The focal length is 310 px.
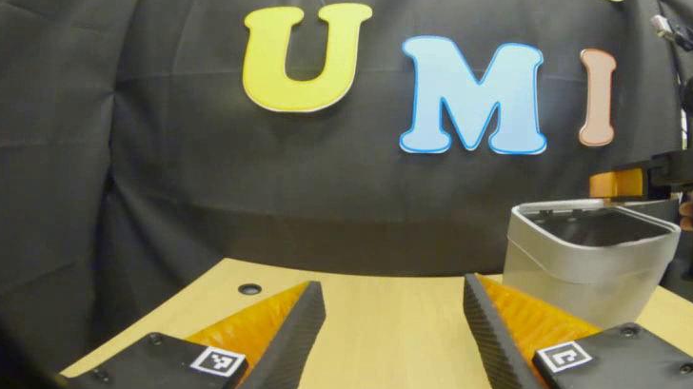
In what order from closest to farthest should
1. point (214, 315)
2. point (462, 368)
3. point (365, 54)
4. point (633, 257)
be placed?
point (633, 257) → point (462, 368) → point (214, 315) → point (365, 54)

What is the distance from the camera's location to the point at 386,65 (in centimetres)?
71.7

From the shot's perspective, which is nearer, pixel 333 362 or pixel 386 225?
pixel 333 362

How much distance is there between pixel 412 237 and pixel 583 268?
0.552m

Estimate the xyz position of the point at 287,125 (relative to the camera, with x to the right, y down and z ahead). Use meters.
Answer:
(-0.159, -0.201, 0.769)

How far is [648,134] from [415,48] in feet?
3.054

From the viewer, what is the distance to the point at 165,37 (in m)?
0.749

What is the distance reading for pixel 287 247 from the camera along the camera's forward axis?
2.750 ft

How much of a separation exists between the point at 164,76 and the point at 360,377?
39.81 inches

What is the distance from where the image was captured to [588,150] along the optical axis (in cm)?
70.0

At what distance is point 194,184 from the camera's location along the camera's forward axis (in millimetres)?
827

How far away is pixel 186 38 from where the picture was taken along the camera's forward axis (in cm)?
74.6

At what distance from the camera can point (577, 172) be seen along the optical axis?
2.331 ft

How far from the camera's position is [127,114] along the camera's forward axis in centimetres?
80.3

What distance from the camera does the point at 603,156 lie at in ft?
2.296

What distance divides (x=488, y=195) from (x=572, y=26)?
0.707 m

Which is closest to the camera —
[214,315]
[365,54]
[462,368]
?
[462,368]

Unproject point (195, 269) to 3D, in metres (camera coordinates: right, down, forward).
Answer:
(-0.498, 0.294, 0.894)

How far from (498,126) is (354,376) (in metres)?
0.726

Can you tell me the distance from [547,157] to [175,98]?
43.80 inches

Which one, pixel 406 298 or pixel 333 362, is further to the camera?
pixel 406 298

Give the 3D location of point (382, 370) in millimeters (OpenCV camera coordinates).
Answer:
(46, 346, 439)

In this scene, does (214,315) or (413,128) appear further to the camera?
(413,128)
